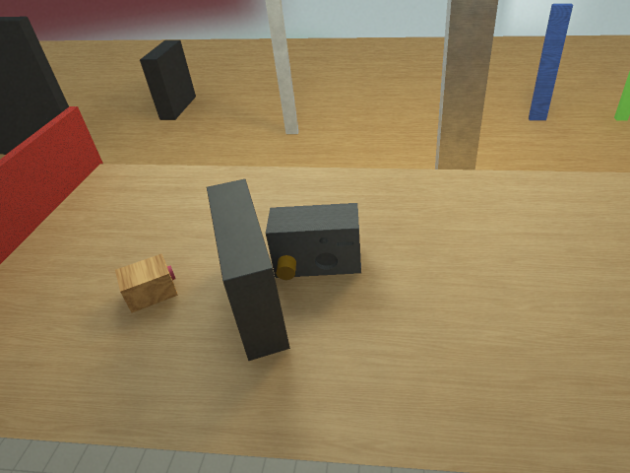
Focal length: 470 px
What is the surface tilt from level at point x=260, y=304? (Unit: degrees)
90°.

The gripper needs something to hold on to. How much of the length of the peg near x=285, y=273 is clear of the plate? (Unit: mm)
29 mm.

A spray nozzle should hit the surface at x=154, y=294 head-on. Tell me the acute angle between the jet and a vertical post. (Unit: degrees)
90°.

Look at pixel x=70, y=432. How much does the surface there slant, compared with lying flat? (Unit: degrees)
0°.

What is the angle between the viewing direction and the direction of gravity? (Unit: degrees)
51°.

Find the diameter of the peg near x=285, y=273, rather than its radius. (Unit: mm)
33 mm.

